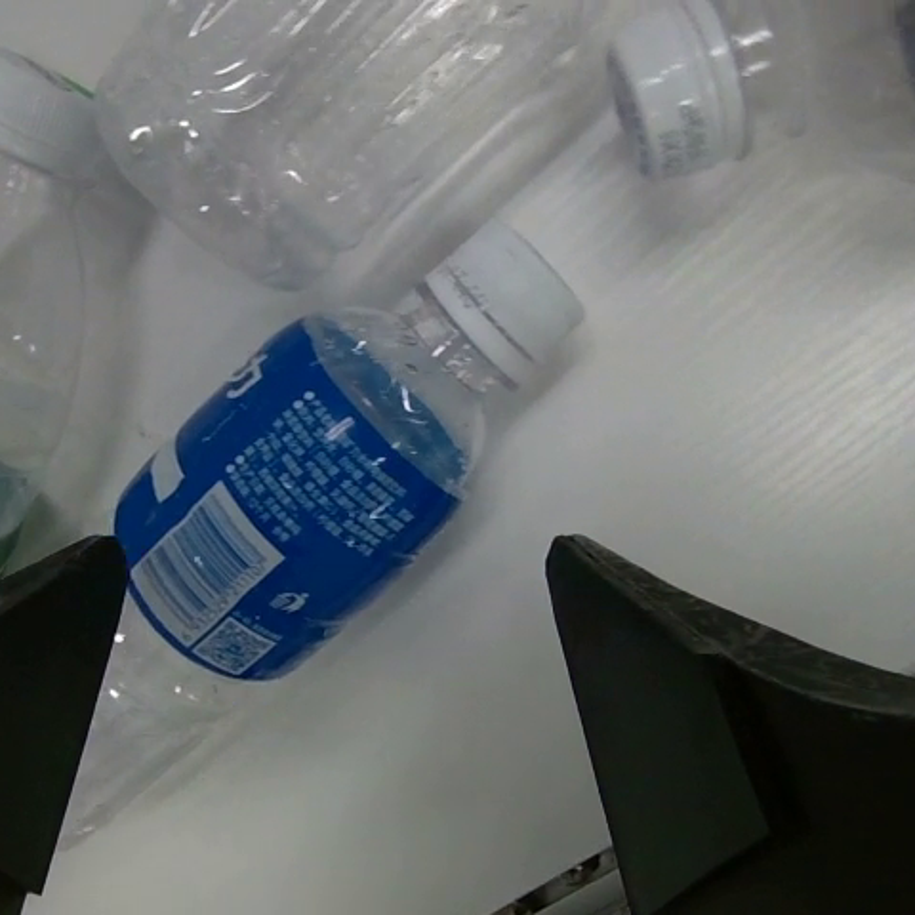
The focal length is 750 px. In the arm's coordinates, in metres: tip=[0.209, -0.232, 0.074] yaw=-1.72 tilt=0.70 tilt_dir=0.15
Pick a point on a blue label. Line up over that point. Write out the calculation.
Blue label: at (264, 528)
Spot straight below the gripper: (336, 543)
Gap right in the picture: about -0.016 m
Gap up in the picture: about 0.003 m
Picture right, in the arm's axes = (cos(yaw), sin(yaw)) = (cos(-1.72), sin(-1.72)) = (-0.149, -0.989)
Picture up, in the arm's axes = (-sin(yaw), cos(yaw)) = (0.989, -0.149)
Move = gap right * picture right + gap up * picture up = -0.016 * (-0.149, -0.989) + 0.003 * (0.989, -0.149) = (0.005, 0.015) m
Target = tip + move = (0.209, -0.232) + (0.005, 0.015) = (0.214, -0.217) m
Distance to move = sqrt(0.005^2 + 0.015^2) = 0.016 m
Lined up already (within 0.02 m)? 0.016 < 0.02, so yes
